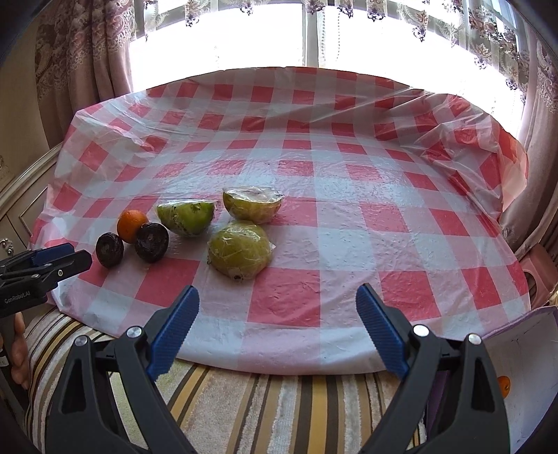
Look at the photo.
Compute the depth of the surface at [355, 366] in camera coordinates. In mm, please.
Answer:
125
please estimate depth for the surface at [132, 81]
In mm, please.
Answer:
477
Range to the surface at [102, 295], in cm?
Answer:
16
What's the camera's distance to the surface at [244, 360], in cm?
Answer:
13
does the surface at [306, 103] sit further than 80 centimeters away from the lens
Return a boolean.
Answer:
false
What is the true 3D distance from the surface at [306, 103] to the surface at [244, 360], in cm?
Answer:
56
